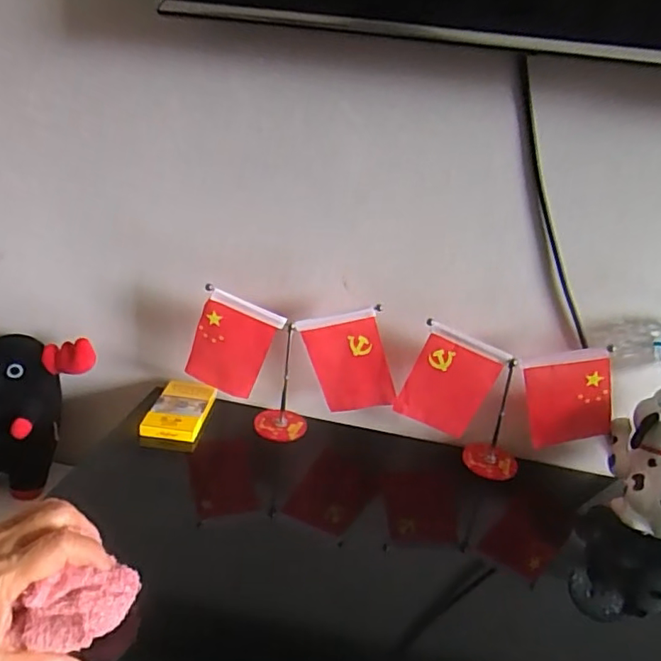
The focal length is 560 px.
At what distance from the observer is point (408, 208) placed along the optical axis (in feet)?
1.897

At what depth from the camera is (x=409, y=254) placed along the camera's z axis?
59.5cm

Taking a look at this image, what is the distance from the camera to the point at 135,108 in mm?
559

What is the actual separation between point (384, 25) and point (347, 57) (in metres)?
0.047

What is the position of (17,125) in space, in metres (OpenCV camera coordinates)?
(-0.336, -0.220, 0.589)

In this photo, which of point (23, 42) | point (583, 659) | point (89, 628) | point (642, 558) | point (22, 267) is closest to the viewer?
point (89, 628)

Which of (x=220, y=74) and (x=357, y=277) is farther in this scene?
(x=357, y=277)

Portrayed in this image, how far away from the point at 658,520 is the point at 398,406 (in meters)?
0.253

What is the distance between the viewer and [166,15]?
478 mm

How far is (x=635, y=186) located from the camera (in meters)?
0.524

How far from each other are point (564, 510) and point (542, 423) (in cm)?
12.9

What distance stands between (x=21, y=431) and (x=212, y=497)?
0.725ft

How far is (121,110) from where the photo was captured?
1.850 ft

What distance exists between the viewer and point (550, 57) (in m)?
0.457

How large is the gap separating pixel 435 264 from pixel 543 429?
0.205m

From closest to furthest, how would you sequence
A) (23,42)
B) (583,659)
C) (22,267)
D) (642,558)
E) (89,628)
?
1. (89,628)
2. (642,558)
3. (23,42)
4. (22,267)
5. (583,659)

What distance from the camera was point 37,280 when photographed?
2.122 ft

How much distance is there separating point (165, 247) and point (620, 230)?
1.570 ft

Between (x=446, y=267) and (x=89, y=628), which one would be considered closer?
(x=89, y=628)

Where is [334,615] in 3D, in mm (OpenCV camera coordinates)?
(6, 404, 793)

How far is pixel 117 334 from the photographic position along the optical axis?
2.179 ft

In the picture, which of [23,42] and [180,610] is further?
[180,610]

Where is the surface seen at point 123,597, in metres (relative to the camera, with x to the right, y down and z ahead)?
(-0.136, 0.174, 0.365)
